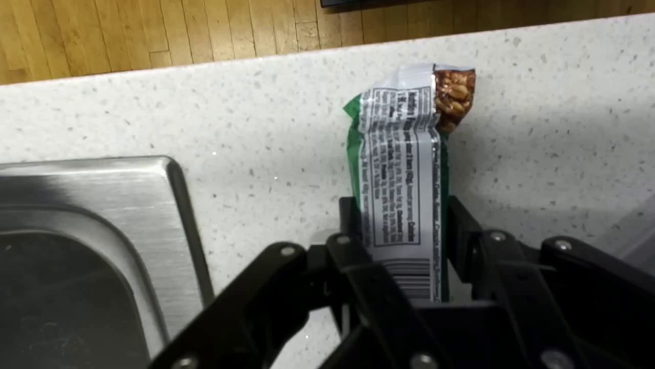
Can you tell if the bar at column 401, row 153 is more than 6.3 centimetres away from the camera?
yep

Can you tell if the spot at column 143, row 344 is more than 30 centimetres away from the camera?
nope

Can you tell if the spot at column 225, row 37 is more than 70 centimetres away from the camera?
yep

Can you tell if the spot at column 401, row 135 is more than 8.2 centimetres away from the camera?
yep

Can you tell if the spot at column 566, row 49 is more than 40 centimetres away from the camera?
nope

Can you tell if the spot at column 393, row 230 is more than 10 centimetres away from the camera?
yep

